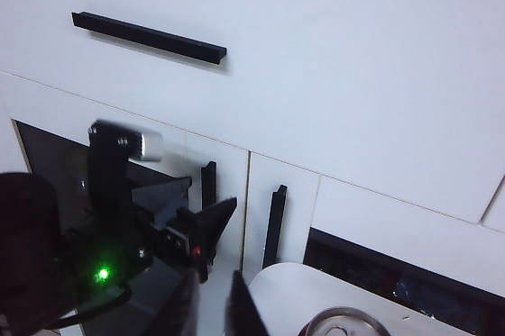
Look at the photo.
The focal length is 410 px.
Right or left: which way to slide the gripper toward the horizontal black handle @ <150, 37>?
Looks like left.
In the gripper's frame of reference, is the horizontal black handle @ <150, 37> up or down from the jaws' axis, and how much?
It's 4.3 cm down in the gripper's frame.
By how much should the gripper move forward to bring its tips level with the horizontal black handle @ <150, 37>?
27.2 cm forward.
